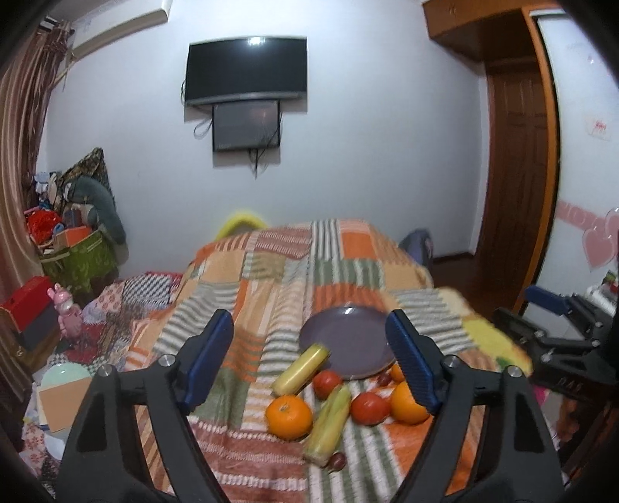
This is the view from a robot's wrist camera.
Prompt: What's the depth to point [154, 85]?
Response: About 0.962 m.

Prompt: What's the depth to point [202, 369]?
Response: About 0.078 m.

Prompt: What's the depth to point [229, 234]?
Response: About 1.413 m.

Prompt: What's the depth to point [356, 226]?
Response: About 0.890 m.

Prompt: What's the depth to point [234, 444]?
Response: About 0.211 m.

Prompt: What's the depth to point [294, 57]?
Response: About 1.059 m.

